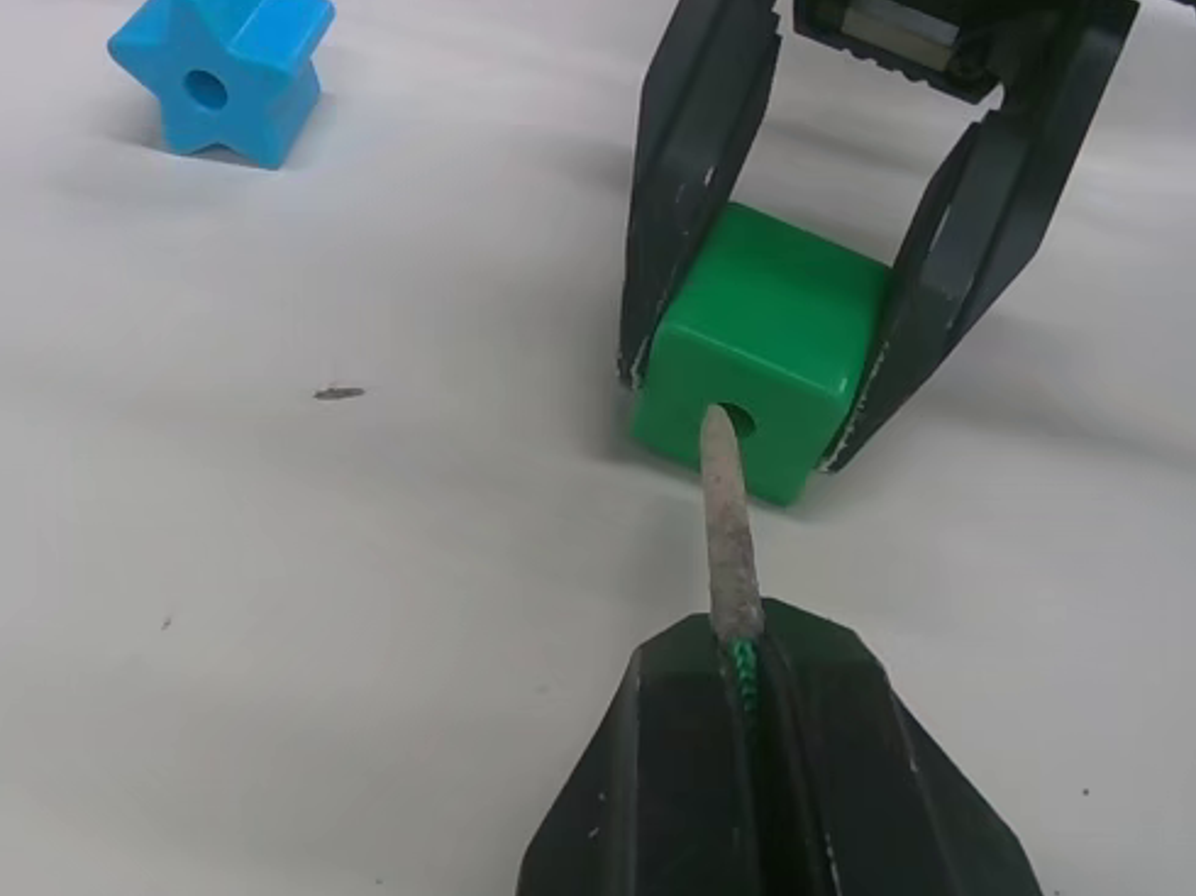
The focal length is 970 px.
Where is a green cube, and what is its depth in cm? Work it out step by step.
Location: (772, 321)
Endpoints: (664, 313), (853, 393)
Span in pixels = √((853 − 664)² + (393 − 313)²) = 205 px
True span ≈ 2.7 cm
Depth = focal length × true span / span in pixels = 970 × 2.7 / 205 = 12.8 cm
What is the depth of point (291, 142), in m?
0.189
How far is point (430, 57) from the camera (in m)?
0.216
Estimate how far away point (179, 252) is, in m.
0.167
